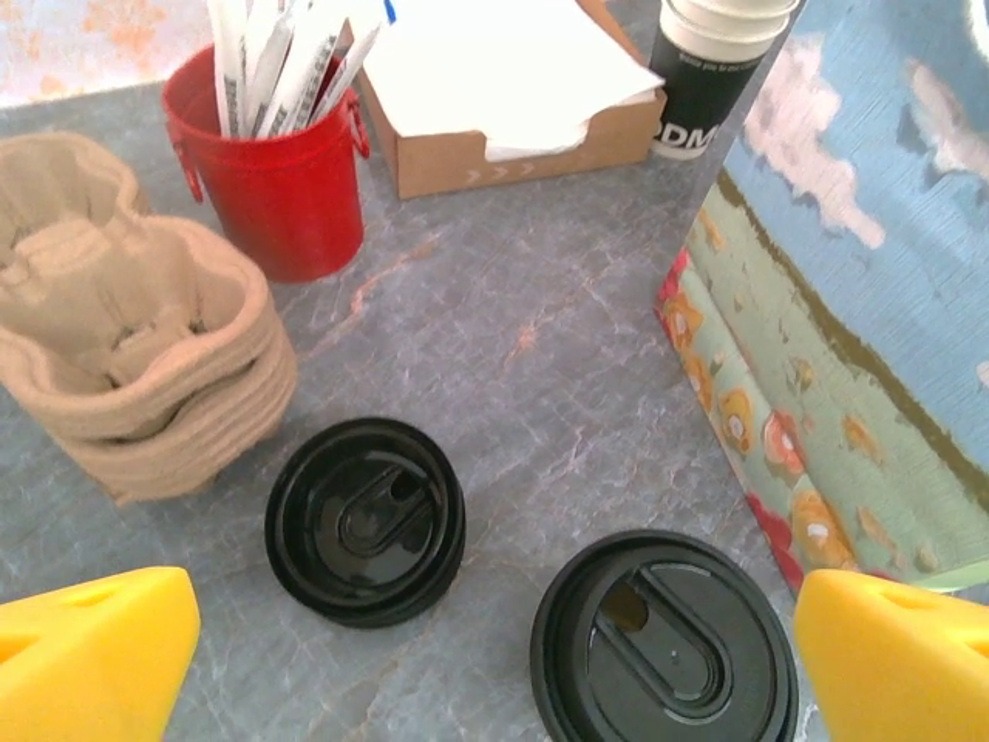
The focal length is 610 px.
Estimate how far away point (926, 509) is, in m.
0.236
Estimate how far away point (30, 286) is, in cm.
26.5
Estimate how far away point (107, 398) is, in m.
0.224
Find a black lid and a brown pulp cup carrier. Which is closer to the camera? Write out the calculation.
Black lid: at (660, 645), depth ≈ 19.7 cm
Brown pulp cup carrier: at (170, 385), depth ≈ 23.5 cm
Compare the depths: 19.7 < 23.5
Closer: black lid
